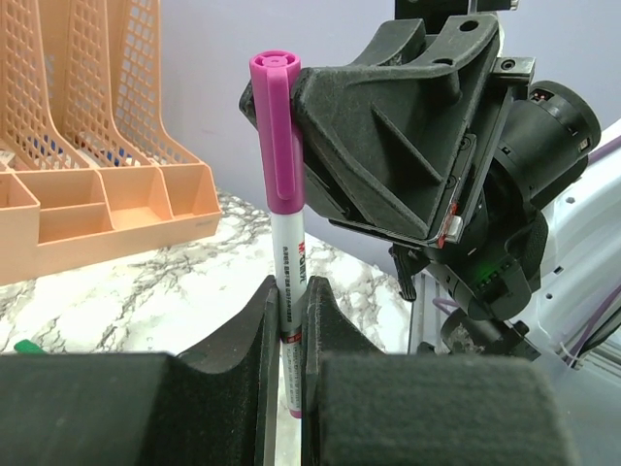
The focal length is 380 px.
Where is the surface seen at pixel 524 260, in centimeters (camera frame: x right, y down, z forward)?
(14.8, 1.6, 26.6)

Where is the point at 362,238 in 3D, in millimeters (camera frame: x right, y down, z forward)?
(90, 0, 709)

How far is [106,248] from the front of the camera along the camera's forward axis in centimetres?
43.4

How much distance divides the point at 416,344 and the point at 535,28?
0.475 meters

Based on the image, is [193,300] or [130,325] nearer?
[130,325]

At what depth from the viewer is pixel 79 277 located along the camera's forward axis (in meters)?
0.410

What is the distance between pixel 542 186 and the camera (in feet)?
0.791

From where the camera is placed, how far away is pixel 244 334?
89 mm

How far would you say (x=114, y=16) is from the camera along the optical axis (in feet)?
1.955

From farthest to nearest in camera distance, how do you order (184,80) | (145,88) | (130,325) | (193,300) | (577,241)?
(184,80), (145,88), (193,300), (130,325), (577,241)

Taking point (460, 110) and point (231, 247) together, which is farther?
point (231, 247)

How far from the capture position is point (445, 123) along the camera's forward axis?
154 millimetres

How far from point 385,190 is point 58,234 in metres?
0.417

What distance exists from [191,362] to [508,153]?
0.223 meters

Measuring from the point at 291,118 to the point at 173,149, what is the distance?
0.549 m

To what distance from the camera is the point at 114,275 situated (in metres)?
0.433

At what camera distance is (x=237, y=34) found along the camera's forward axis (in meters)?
0.649

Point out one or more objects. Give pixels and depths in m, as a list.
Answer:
- orange organiser [107,193]: 0.466 m
- white pen [289,257]: 0.115 m
- magenta cap [275,126]: 0.094 m
- marble table [174,291]: 0.447 m
